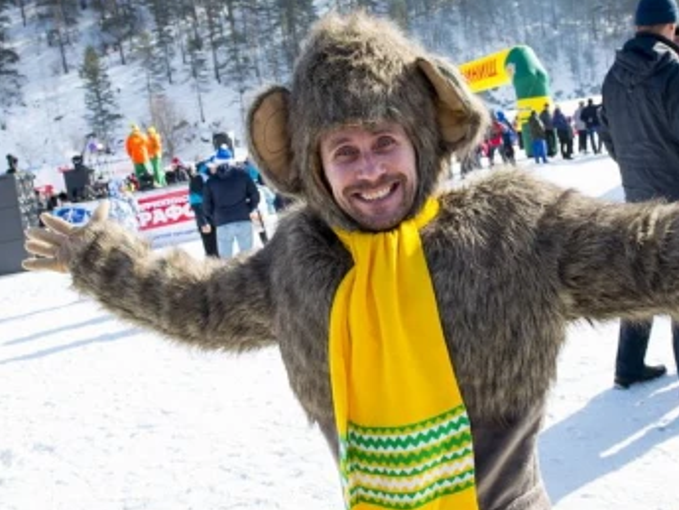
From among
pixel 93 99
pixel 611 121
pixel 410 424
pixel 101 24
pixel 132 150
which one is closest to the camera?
pixel 410 424

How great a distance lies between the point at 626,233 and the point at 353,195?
55 centimetres

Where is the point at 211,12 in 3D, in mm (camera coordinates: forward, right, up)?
(61234, -10088, 19274)

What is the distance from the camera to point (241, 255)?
6.37ft

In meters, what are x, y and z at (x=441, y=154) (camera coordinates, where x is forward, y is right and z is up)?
(1.61, 0.22, 0.22)

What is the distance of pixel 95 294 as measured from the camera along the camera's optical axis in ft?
6.82

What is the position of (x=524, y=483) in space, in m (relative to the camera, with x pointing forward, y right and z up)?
(1.54, 0.38, -0.47)

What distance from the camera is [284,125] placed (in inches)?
66.5

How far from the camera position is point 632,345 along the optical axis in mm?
3881

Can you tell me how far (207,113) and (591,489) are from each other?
2202 inches

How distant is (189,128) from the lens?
55336mm

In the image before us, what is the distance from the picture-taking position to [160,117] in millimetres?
54558

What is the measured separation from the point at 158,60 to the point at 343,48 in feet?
206

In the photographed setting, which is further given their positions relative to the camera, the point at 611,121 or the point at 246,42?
the point at 246,42

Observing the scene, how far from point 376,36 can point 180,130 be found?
5544 cm

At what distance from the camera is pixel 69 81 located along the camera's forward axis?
60.2 metres

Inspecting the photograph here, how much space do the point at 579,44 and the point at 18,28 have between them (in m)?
47.6

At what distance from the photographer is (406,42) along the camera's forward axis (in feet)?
5.27

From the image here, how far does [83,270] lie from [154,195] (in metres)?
13.9

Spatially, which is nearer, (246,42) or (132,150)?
(132,150)

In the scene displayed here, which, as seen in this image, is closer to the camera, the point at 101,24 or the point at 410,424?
the point at 410,424

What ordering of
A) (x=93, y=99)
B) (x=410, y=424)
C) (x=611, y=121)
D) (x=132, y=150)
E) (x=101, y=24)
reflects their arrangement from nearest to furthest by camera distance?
(x=410, y=424) < (x=611, y=121) < (x=132, y=150) < (x=93, y=99) < (x=101, y=24)

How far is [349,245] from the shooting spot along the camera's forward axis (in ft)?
5.22
